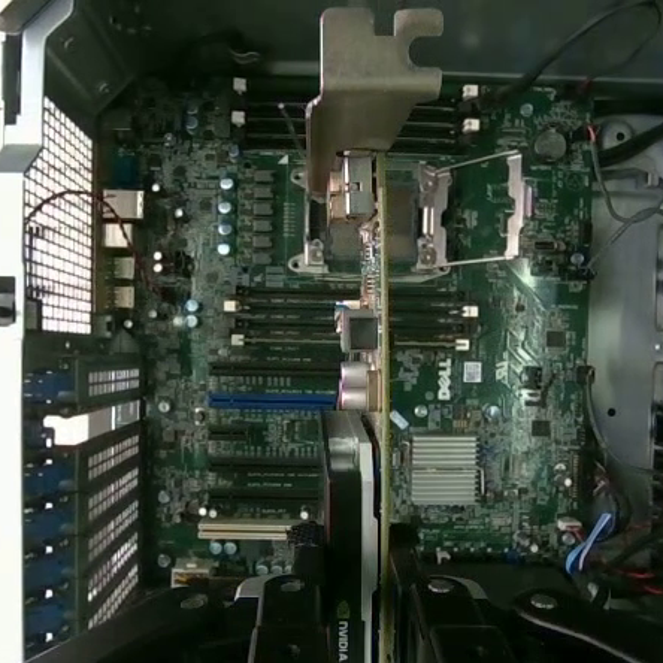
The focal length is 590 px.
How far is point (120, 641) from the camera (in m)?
0.087
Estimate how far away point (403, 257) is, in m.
0.375
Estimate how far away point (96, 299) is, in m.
0.341
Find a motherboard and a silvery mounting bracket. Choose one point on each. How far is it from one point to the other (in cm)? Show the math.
Motherboard: at (232, 305), depth ~ 35.7 cm
Silvery mounting bracket: at (372, 85), depth ~ 11.9 cm
Difference in the image plane ~ 6.8 cm
Depth difference = 35.7 - 11.9 = 23.8 cm
Distance = sqrt(difference in the image plane**2 + depth difference**2) = sqrt(6.8**2 + 23.8**2) = 24.8 cm
